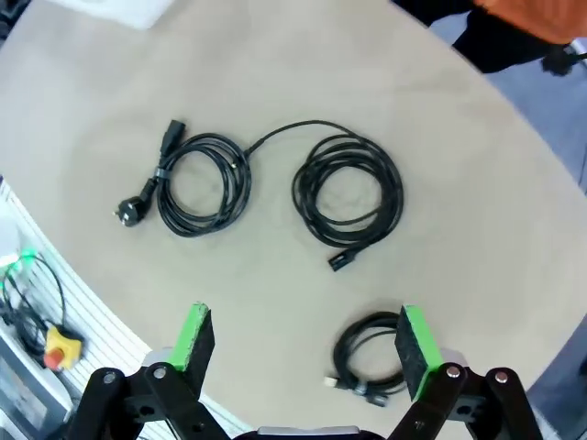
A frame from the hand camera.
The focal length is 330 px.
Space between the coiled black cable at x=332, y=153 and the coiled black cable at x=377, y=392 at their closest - 7.1 centimeters
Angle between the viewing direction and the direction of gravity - 6 deg
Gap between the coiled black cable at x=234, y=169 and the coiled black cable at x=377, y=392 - 19.3 centimeters
